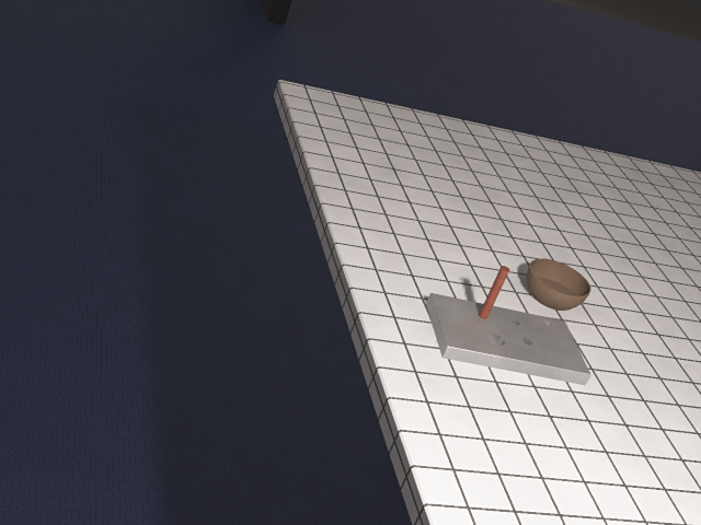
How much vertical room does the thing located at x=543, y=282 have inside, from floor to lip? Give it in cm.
2
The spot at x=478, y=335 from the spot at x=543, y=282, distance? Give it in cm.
20
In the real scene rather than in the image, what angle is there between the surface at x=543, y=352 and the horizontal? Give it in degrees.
0
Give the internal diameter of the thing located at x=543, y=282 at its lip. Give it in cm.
7
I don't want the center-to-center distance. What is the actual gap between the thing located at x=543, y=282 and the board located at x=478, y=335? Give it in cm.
3
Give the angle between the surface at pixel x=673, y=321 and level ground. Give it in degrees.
0
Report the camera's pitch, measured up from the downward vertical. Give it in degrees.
61
